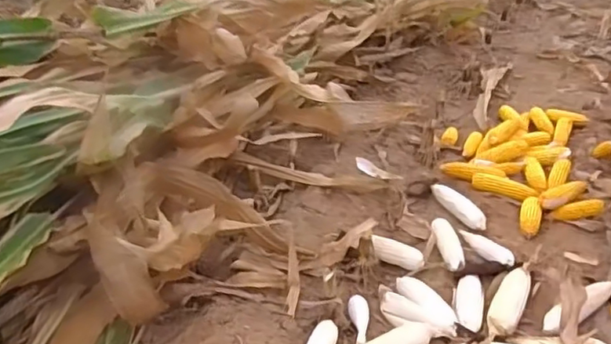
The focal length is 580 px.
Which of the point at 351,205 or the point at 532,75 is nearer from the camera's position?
the point at 351,205

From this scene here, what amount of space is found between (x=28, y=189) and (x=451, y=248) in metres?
0.945

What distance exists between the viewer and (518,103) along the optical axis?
2244mm

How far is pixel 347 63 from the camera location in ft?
7.607

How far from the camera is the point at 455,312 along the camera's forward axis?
48.05 inches

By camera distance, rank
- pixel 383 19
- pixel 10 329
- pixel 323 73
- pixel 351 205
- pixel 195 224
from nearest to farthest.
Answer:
pixel 195 224 → pixel 10 329 → pixel 351 205 → pixel 323 73 → pixel 383 19

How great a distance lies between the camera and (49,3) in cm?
171.2

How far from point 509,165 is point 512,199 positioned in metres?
0.184

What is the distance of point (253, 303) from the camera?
4.038ft

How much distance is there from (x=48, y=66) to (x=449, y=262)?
1.149 meters

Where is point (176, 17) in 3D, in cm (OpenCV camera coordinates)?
(-37.4, -44.6, 167.8)

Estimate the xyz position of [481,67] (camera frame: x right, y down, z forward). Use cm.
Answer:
(72.5, -43.0, 238.2)

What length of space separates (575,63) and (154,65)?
6.020ft

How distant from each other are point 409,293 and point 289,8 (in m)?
1.225

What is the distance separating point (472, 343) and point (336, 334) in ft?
0.878

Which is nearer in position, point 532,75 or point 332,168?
point 332,168

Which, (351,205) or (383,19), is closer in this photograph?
(351,205)

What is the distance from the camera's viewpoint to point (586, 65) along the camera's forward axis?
98.83 inches

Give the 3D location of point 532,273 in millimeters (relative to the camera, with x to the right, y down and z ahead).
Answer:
(522, 232, 1322)

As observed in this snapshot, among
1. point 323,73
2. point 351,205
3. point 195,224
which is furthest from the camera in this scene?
point 323,73

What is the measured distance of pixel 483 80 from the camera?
2.326 meters

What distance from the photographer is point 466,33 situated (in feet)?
9.009

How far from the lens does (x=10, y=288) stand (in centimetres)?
110.2
